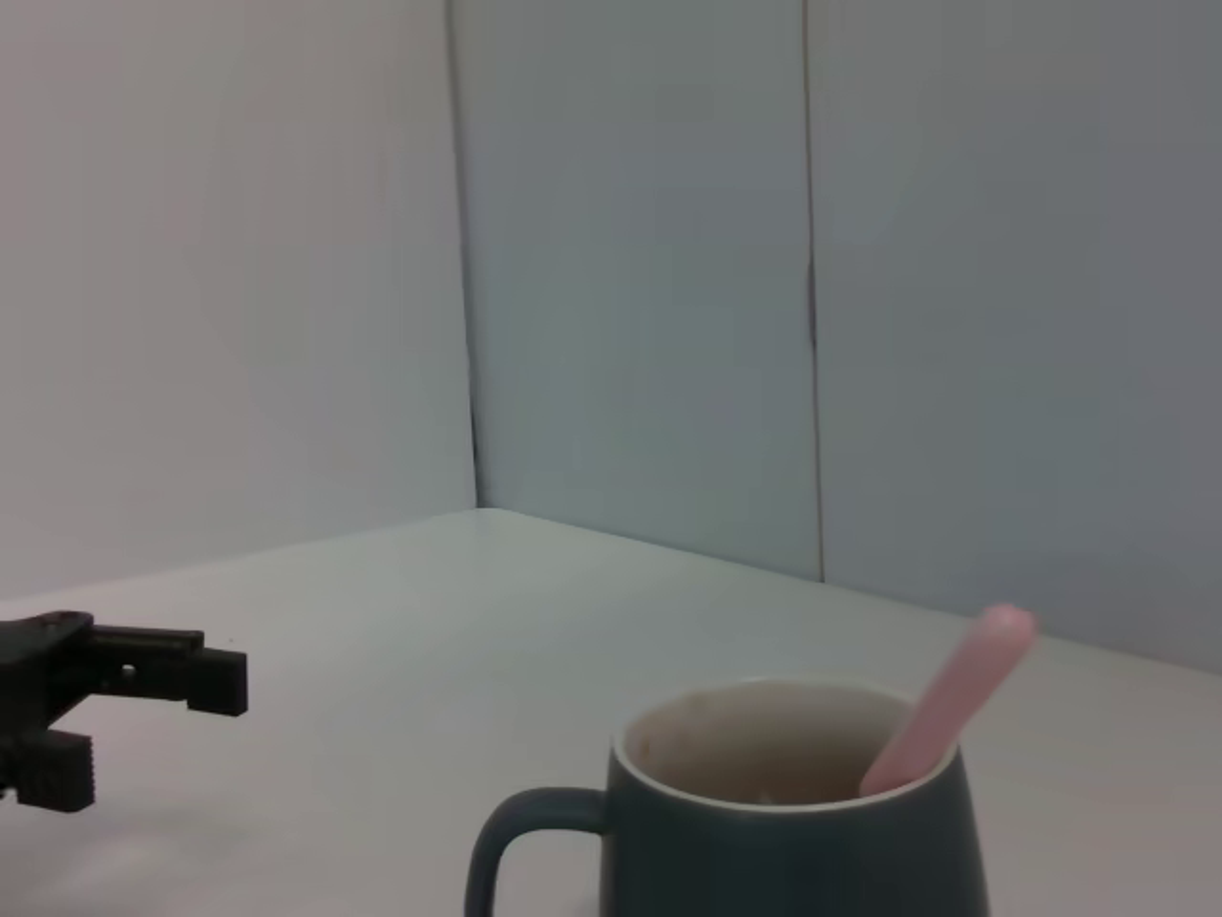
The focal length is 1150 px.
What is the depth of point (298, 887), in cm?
38.9
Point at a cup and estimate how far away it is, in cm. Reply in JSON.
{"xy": [728, 812], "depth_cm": 23.9}
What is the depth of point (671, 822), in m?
0.248
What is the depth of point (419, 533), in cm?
89.0
